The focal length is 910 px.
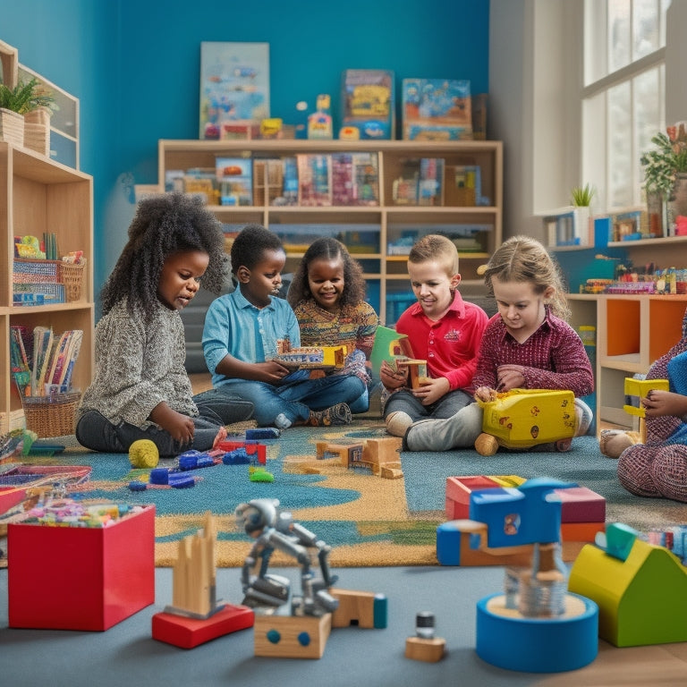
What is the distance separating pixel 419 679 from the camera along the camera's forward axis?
0.98 m

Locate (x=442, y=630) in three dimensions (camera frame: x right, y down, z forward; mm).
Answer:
(121, 351, 1114)

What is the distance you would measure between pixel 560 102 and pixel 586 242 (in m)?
1.01

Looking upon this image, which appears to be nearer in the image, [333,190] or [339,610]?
[339,610]

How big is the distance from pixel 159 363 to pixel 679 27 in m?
2.29

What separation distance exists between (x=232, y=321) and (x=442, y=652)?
2.00m

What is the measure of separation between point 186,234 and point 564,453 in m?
1.13

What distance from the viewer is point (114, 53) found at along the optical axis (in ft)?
17.9

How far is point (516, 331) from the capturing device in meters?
2.48

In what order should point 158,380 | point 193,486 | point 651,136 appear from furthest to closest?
point 651,136 > point 158,380 > point 193,486

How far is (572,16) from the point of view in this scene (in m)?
4.62

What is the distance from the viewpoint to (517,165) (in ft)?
16.5

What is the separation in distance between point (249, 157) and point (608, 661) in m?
4.57

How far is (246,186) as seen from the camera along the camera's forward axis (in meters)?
5.23

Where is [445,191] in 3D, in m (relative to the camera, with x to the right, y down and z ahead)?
(0.59, -0.88, 5.31)

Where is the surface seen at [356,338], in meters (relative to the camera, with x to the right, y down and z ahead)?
(0.04, -0.02, 3.14)

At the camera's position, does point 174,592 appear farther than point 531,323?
No

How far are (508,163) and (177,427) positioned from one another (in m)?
3.51

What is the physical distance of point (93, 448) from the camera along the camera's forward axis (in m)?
2.36

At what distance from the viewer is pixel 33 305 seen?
288cm

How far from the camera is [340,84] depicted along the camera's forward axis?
5.54m

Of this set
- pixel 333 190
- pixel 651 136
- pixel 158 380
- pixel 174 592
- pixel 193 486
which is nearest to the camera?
pixel 174 592

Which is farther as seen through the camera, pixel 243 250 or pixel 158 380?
pixel 243 250
